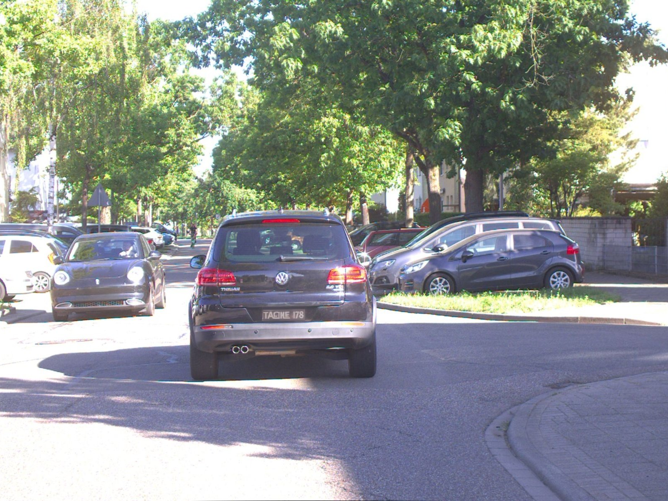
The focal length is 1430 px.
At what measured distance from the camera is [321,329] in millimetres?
13075

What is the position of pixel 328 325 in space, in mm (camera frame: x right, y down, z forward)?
(-46, 672, 12988)

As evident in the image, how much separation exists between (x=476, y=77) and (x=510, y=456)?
2608 cm

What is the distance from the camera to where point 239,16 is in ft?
131

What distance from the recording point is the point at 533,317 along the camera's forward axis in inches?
944

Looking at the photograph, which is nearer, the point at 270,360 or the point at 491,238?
the point at 270,360

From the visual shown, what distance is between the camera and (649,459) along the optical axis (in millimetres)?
9268

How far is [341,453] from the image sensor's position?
32.1ft

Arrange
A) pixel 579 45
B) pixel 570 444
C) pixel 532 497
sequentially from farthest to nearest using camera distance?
1. pixel 579 45
2. pixel 570 444
3. pixel 532 497

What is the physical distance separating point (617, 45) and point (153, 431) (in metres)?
33.2

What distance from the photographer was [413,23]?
1423 inches

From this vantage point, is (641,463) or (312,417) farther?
(312,417)

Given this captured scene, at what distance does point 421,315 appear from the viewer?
992 inches

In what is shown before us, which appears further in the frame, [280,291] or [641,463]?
[280,291]

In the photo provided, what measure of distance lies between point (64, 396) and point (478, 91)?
78.3 ft

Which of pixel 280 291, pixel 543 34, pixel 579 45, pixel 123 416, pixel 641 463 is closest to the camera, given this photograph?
pixel 641 463

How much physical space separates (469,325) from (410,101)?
1515 cm

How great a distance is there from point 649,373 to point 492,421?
3756mm

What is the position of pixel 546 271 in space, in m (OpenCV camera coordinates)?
(4.53, 0.44, 30.53)

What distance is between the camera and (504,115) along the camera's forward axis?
3987 cm

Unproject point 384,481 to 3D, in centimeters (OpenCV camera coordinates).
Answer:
(30, 139, 869)

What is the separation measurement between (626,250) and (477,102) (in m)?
5.72

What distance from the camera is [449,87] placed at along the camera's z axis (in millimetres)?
39082
